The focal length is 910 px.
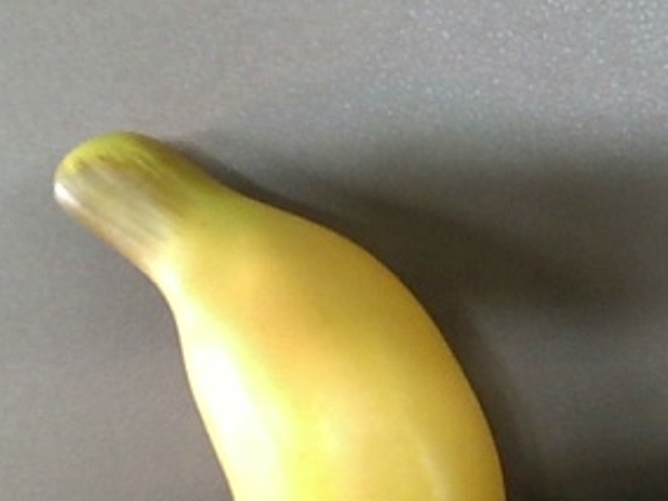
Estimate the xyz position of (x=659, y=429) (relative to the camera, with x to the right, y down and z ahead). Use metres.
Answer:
(0.052, 0.029, 0.142)

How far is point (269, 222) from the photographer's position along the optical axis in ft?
0.456

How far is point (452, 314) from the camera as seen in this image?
0.485ft

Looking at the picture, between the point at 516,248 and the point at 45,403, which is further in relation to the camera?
the point at 45,403

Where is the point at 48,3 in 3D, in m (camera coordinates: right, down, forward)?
(-0.047, -0.041, 0.157)

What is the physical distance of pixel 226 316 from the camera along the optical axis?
0.434ft

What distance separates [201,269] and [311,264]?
16 millimetres

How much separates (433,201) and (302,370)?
37 millimetres

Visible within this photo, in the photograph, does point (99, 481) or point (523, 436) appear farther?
point (99, 481)

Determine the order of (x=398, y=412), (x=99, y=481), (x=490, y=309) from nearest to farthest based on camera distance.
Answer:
(x=398, y=412), (x=490, y=309), (x=99, y=481)

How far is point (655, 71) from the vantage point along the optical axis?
5.26 inches

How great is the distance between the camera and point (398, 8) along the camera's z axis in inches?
5.61

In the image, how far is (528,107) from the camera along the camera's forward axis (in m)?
0.140

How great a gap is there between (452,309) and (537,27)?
4.7 cm

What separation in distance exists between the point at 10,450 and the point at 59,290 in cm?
3.2

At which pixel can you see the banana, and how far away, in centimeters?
(337,476), 12.3 centimeters

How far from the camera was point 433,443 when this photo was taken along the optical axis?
0.407 ft

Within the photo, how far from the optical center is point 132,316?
0.532 ft
